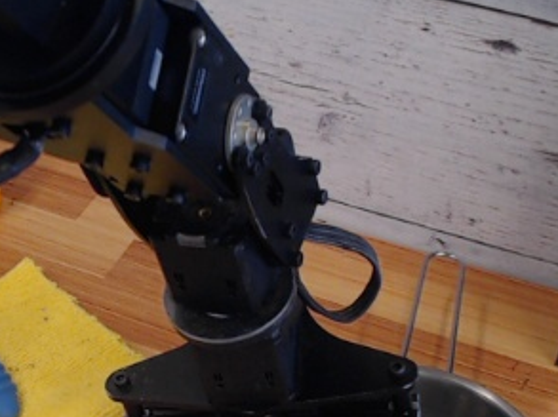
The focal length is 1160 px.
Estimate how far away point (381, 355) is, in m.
0.373
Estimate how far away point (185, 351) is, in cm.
39.5
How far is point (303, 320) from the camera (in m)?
0.390
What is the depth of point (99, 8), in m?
0.212
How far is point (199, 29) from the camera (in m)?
0.260
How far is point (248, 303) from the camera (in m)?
0.330
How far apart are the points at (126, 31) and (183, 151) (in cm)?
5.0
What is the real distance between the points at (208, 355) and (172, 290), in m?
0.028
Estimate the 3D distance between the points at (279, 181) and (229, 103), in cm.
3.9
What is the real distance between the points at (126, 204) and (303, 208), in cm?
5.1
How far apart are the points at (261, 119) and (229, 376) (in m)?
0.098
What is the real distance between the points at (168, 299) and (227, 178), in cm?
7.0
